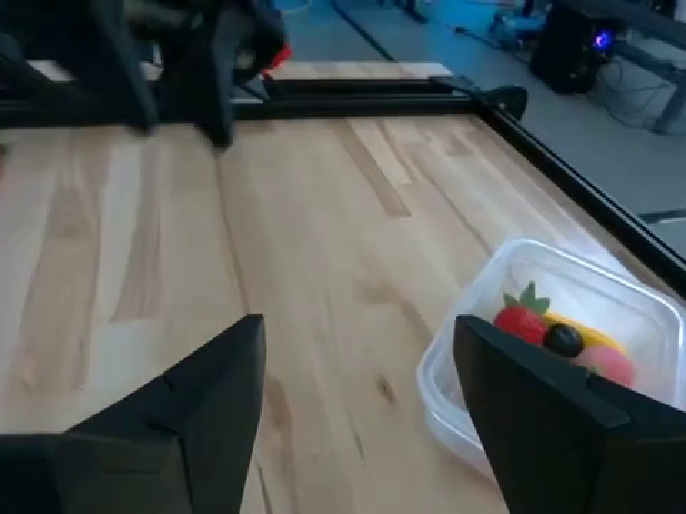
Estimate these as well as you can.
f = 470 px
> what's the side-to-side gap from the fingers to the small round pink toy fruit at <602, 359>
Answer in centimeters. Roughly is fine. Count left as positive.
-16
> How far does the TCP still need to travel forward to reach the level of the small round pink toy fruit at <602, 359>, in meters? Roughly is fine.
0.15
